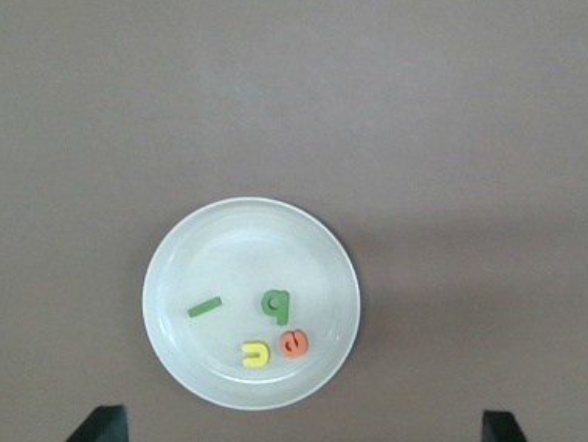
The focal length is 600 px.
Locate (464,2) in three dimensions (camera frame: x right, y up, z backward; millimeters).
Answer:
(155, 198, -526)

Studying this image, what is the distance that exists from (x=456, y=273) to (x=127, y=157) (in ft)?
1.072

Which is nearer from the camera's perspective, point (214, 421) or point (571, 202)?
point (571, 202)

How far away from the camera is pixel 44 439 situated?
2.024 ft

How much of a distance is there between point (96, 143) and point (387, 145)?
0.270 metres

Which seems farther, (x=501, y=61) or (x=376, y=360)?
(x=376, y=360)

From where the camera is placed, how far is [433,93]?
539 mm

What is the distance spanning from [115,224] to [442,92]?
0.330 m

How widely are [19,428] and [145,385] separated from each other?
0.439 ft

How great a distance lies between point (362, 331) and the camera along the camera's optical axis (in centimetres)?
57.3

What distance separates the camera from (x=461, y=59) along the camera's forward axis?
0.532 metres

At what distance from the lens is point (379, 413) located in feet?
1.905

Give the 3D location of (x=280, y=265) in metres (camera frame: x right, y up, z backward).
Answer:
(-0.012, -0.042, -0.569)

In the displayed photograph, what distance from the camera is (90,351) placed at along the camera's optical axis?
601 mm

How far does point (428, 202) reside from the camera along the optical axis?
0.552 m

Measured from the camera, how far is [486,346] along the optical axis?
562 mm

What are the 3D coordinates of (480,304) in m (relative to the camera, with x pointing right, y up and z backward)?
(0.177, -0.079, -0.558)

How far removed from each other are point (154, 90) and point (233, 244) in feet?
0.523

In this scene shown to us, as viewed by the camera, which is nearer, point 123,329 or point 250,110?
point 250,110

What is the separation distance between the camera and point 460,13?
1.731ft

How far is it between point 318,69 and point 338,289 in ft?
0.670
